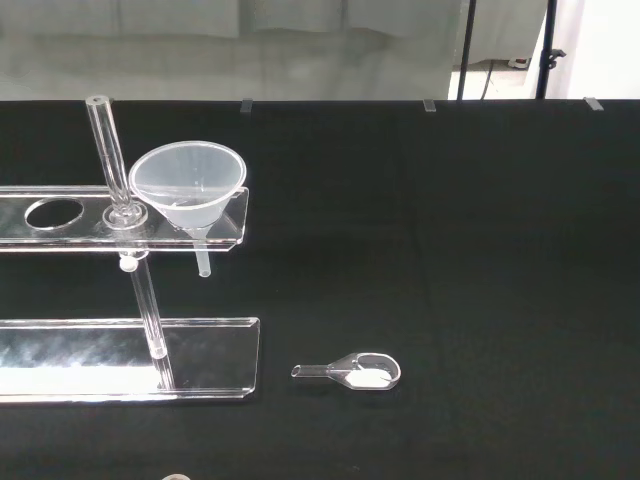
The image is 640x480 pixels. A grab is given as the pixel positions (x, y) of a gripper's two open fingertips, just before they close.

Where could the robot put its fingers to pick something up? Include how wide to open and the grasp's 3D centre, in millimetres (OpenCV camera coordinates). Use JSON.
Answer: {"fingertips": [[366, 351], [367, 386]], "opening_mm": 43, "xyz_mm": [44, 127, 608]}

